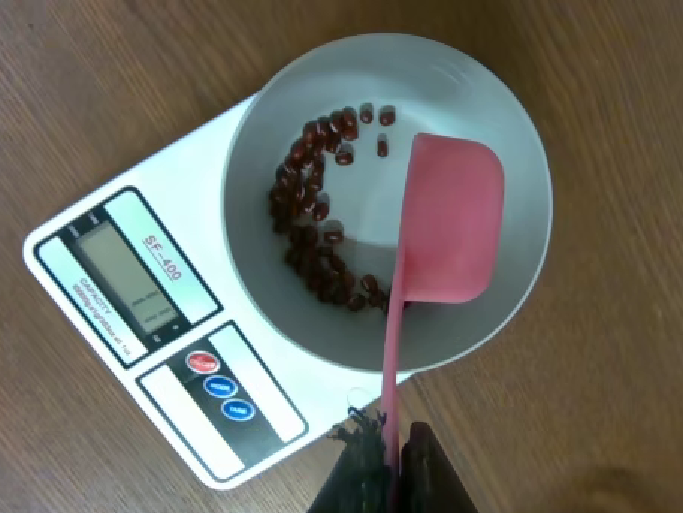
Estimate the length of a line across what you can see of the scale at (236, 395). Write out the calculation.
Physical span ≈ 15.2 cm
Opposite edges: (132, 167), (301, 446)
Apparent span = √((301 − 132)² + (446 − 167)²) = 326 px
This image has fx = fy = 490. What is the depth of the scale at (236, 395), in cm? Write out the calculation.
Distance from the camera = focal length × physical span / apparent span = 490 × 15.2 / 326 = 22.8 cm
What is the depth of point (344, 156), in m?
0.21
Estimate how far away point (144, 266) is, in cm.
21.8
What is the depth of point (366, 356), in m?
0.18
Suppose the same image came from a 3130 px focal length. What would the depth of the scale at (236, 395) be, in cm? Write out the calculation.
Distance from the camera = focal length × physical span / apparent span = 3130 × 15.2 / 326 = 145.9 cm
